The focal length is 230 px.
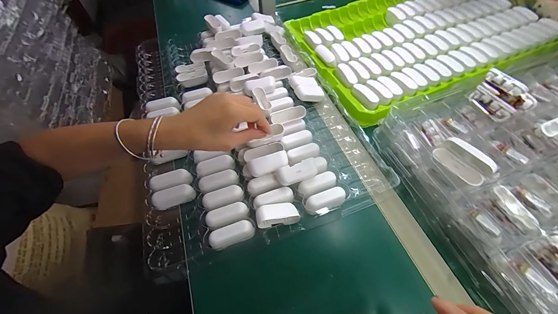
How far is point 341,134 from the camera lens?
0.45 metres

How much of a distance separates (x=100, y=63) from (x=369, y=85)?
1.11 meters

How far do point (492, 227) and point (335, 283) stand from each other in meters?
0.21

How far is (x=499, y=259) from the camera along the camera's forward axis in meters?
0.29

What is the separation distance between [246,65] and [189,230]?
0.35 m

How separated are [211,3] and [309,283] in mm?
893

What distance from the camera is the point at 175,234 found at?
0.36 meters

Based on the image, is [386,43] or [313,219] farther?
[386,43]

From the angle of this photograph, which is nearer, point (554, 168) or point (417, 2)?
point (554, 168)

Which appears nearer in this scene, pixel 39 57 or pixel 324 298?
pixel 324 298

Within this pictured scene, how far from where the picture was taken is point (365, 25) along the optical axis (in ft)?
2.10

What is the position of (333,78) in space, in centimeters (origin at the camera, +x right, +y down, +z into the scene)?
(12.1, -17.4, 51.7)

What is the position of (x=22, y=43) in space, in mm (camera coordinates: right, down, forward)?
(-670, -297, 613)

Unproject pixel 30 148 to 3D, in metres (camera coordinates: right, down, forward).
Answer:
(-0.315, -0.011, 0.297)

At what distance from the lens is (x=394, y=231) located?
14.04 inches

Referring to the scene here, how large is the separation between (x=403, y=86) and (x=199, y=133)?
0.41 meters

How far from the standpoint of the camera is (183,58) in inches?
23.32

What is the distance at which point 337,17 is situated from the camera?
0.67m

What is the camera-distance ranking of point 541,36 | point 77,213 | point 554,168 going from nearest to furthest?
point 554,168 → point 541,36 → point 77,213

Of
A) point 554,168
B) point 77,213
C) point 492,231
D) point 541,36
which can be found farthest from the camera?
point 77,213

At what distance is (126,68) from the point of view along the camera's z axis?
1.42 meters

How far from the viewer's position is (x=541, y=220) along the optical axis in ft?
1.03

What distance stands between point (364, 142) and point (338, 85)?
15.3 cm
